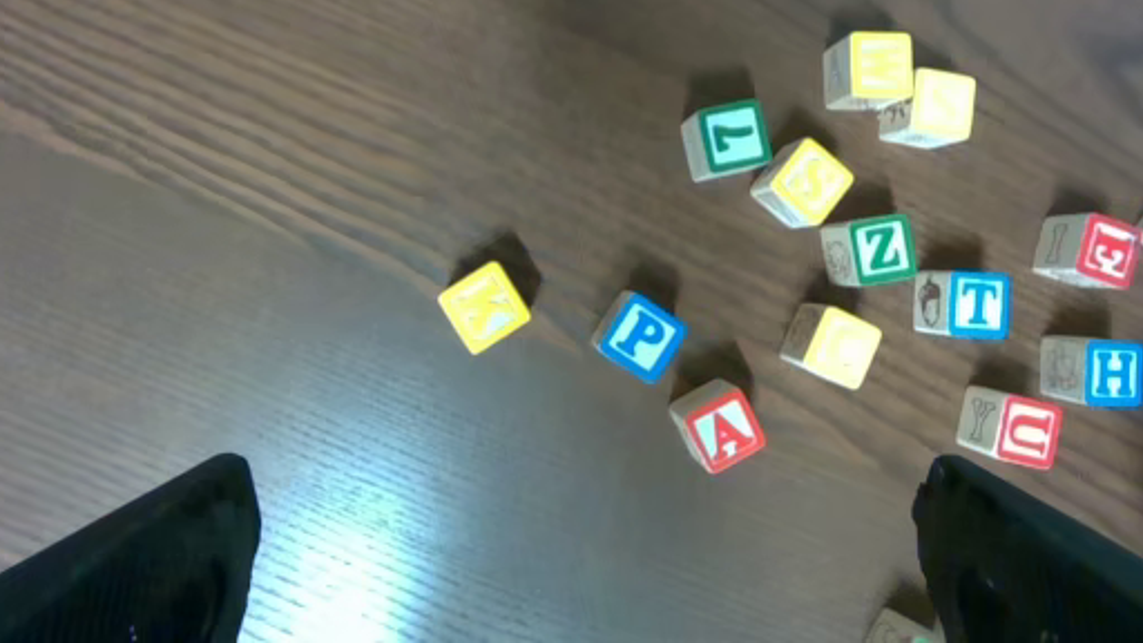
Estimate the width of the yellow block at pixel column 483, row 306: is it above 1.7 cm?
yes
Is the blue block at pixel column 644, row 338 narrow enough for the jaws at an opening of 7.3 cm?
yes
what move in the camera's directions, left/right, up/down and forward/back, gets the yellow block at pixel column 483, row 306 to where the blue block at pixel column 644, row 338 is? Round it.
7 cm right, 1 cm down, 1 cm forward
